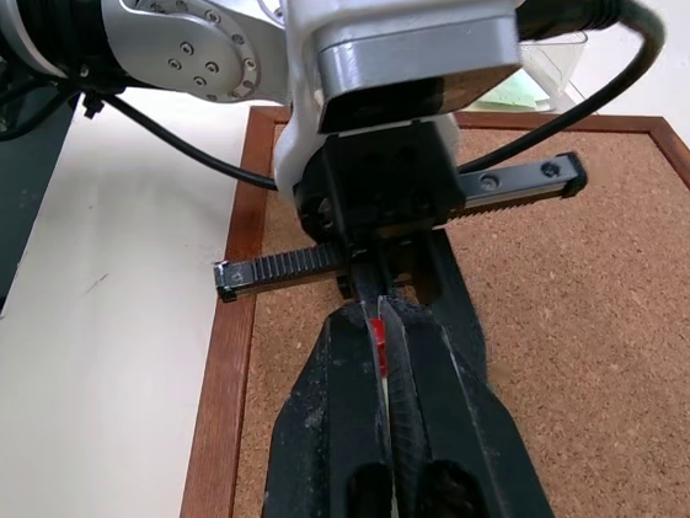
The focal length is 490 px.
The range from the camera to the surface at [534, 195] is 15.0 cm.
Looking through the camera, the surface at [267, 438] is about 18.5 cm away.
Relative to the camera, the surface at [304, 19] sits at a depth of 9.4 cm.
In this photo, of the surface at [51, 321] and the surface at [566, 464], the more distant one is the surface at [51, 321].
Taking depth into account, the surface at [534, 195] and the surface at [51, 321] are 21.9 cm apart.
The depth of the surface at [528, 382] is 20.8 cm.
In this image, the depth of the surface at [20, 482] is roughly 17.8 cm.
